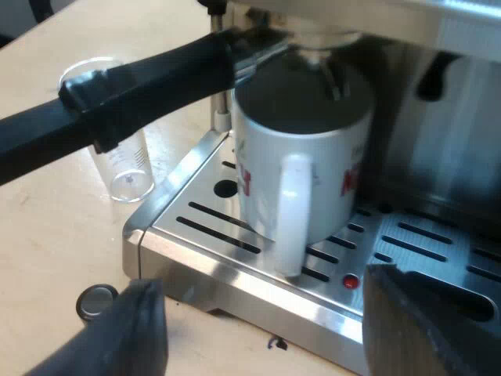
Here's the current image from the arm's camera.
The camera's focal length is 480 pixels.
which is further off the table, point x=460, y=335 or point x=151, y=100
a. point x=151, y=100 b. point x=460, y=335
b
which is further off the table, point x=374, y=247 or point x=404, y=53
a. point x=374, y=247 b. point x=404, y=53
b
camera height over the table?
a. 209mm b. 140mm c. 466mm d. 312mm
d
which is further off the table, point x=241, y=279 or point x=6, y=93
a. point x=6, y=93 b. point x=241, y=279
b
